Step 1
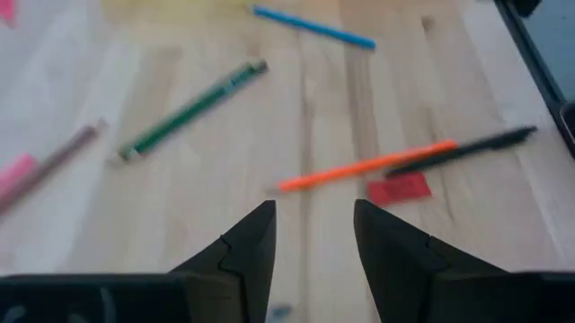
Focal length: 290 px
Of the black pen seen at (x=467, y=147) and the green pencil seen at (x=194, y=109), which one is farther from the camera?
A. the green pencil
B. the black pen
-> A. the green pencil
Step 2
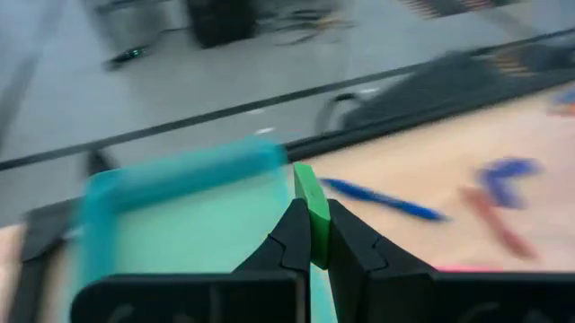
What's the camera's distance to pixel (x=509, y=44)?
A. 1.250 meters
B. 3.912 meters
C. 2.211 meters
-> C. 2.211 meters
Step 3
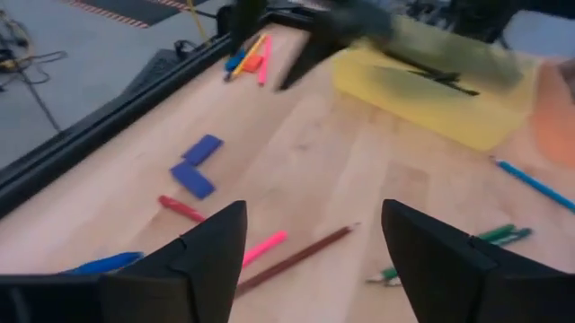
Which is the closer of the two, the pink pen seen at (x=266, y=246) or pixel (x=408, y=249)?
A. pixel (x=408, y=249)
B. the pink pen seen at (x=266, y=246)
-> A. pixel (x=408, y=249)
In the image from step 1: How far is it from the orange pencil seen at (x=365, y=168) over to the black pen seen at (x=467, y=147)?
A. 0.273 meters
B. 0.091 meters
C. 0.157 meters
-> B. 0.091 meters
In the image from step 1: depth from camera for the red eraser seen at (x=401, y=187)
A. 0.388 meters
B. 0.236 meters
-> B. 0.236 meters
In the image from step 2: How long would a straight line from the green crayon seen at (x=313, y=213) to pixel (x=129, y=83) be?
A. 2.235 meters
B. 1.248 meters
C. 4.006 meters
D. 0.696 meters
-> A. 2.235 meters
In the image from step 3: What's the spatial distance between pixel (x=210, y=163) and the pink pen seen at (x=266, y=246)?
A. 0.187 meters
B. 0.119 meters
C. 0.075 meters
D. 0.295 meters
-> B. 0.119 meters
